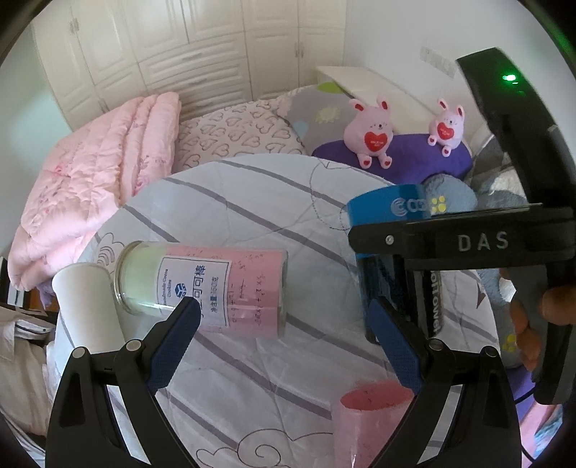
Give me the depth of the folded pink quilt at 97,187. Answer in cm. Reply in plain English. It's 53.1 cm away.
